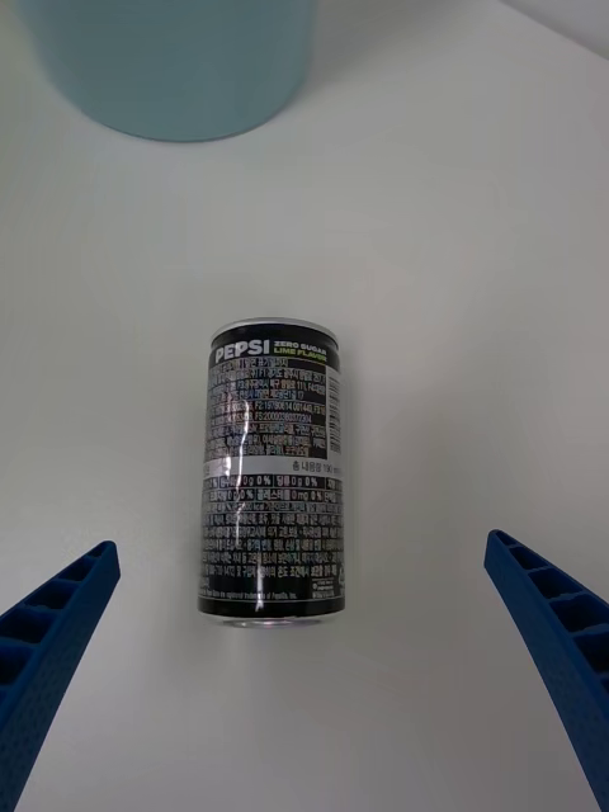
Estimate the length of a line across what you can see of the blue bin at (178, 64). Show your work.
Real span ≈ 13.5 cm
Edges: (46, 71), (307, 71)
Span in pixels = 307 − 46 = 261 px
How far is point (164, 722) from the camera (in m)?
0.19
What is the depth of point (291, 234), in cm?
25.0
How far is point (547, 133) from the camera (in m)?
0.29
